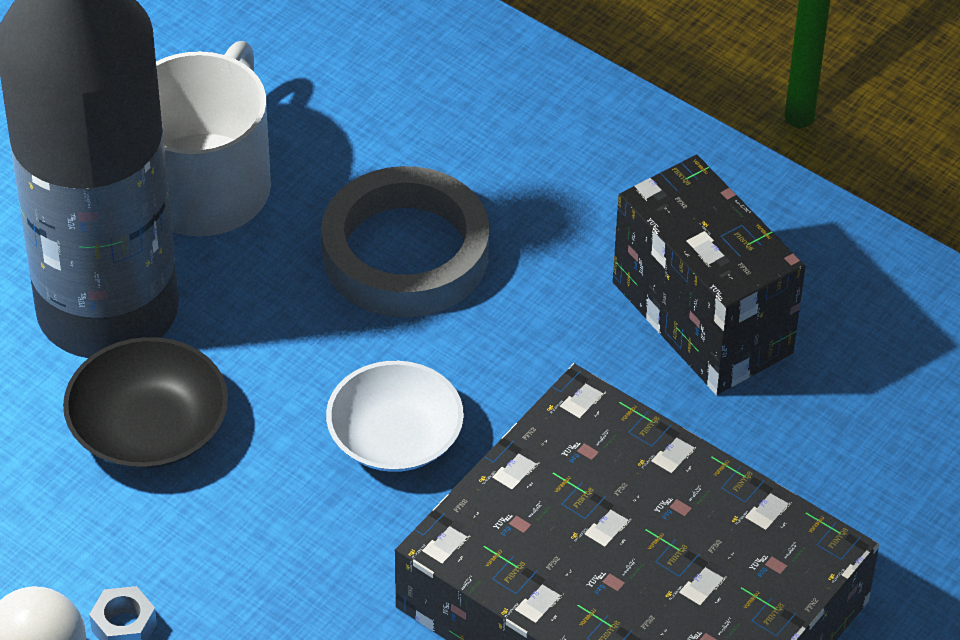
Operator: Give the depth of the nut located at (120, 605) relative to the camera.
Robot: Approximately 1.81 meters.
Operator: How far is point (415, 426) from where the picture was taken?
Robot: Approximately 1.90 meters.
Operator: What is the distance between the camera and point (39, 508)?
Robot: Approximately 1.86 meters.
